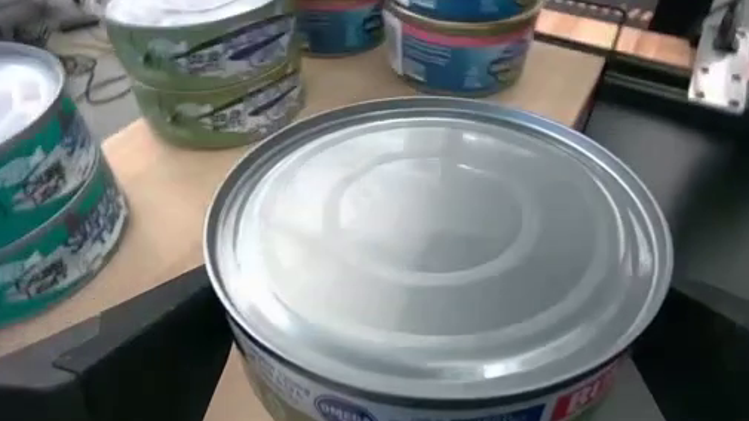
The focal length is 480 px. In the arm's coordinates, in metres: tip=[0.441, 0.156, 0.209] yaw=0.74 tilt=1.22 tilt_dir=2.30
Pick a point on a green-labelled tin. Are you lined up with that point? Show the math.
Green-labelled tin: pixel (2, 150)
Where the gripper would land if lowered straight down: (428, 275)
Gap right in the image ≈ -0.119 m
Gap up in the image ≈ 0.040 m
Image right, in the arm's axes = (cos(yaw), sin(yaw)) = (cos(0.74), sin(0.74)) = (0.738, 0.674)
Image up, in the arm's axes = (-sin(yaw), cos(yaw)) = (-0.674, 0.738)
Move = gap right × image right + gap up × image up = -0.119 × (0.738, 0.674) + 0.040 × (-0.674, 0.738) = (-0.115, -0.051) m
New position = tip + move = (0.441, 0.156) + (-0.115, -0.051) = (0.326, 0.105) m
Distance to move = √((-0.115)² + (-0.051)²) = 0.126 m
Lined up (within 0.02 m)? 0.126 ≥ 0.02, so no
